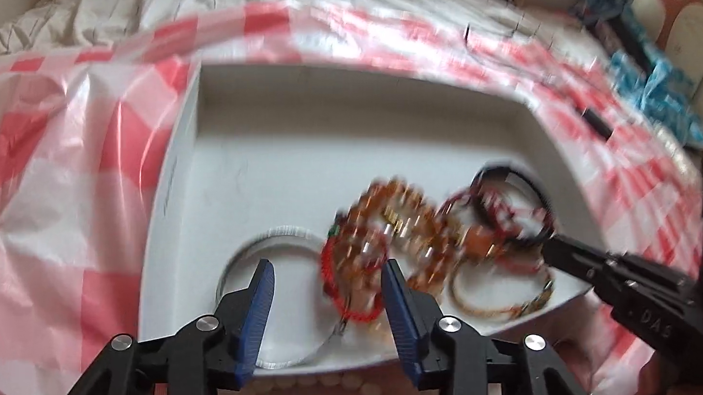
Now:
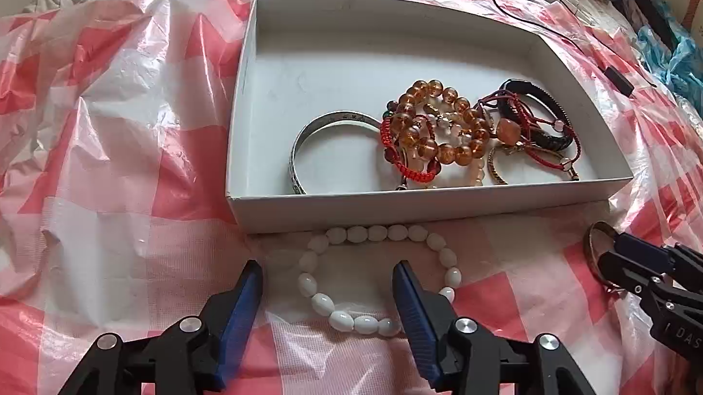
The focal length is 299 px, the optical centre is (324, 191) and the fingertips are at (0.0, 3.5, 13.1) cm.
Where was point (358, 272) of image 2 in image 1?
out of view
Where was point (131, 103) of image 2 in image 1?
[45, 235]
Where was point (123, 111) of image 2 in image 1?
[37, 246]
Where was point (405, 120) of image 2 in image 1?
[353, 244]
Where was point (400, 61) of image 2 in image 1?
[360, 144]
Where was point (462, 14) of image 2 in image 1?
[434, 85]
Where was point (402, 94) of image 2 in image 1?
[354, 203]
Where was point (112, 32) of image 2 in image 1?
[32, 121]
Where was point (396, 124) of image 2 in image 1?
[341, 250]
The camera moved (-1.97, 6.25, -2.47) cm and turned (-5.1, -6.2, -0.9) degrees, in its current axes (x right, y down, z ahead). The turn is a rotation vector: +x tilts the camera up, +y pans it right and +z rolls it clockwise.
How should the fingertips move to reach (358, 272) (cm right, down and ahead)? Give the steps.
Match in image 1: out of view, so can't triangulate
Depth by eye ~ 12.5 cm
Right of the camera = (x - centre x) * depth / focal length = (358 - 324) * 12.5 / 299 = 1.4 cm
Down from the camera = (y - centre y) * depth / focal length = (272 - 191) * 12.5 / 299 = 3.4 cm
Offset = (right, down, depth) - fingertips = (1.4, 3.4, 12.5) - (0.0, 3.5, 13.1) = (1.4, -0.1, -0.6) cm
Between the fingers? yes
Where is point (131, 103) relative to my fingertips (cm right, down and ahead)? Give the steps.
Match in image 1: (45, 235)
Lens distortion: too large to triangulate
Depth by eye ~ 14.3 cm
Right of the camera ~ -11.3 cm
Down from the camera ~ -5.2 cm
Offset = (right, down, depth) - fingertips = (-11.3, -5.2, 14.3) - (0.0, 3.5, 13.1) = (-11.3, -8.7, 1.2) cm
Between the fingers? no
